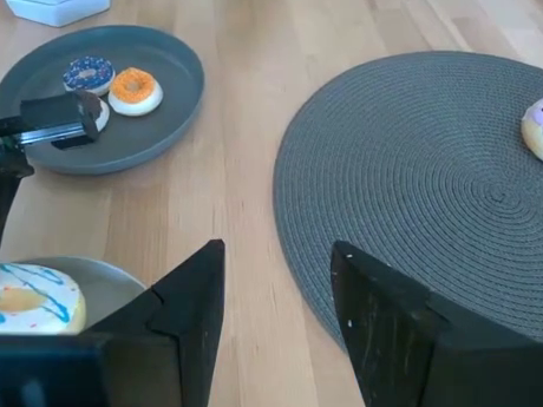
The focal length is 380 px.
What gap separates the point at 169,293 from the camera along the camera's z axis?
0.234ft

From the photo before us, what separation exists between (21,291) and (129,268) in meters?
0.07

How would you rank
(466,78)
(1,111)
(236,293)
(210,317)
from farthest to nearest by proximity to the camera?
(466,78), (1,111), (236,293), (210,317)

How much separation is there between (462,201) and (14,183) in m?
0.32

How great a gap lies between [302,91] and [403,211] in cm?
16.1

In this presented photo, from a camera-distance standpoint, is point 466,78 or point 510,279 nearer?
point 510,279

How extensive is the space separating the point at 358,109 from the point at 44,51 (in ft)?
1.07

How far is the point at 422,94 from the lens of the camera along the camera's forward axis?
391mm

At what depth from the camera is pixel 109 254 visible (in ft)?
0.91

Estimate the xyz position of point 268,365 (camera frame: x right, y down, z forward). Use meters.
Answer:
(-0.002, 0.102, 0.240)

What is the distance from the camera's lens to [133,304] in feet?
0.22

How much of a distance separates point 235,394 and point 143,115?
255mm

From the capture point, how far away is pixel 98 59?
14.61 inches

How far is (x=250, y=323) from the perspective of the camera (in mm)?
254

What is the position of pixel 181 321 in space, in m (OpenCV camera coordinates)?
(-0.015, 0.019, 0.062)

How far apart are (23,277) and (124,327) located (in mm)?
198

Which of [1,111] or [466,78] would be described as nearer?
[1,111]

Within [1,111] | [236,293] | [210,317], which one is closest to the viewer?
[210,317]

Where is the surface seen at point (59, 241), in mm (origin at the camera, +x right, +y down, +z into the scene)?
(-162, 29, 280)

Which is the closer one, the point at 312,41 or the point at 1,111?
the point at 1,111

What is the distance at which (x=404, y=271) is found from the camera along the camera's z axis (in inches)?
11.04

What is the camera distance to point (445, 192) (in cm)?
32.2

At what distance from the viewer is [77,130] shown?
21.8 centimetres
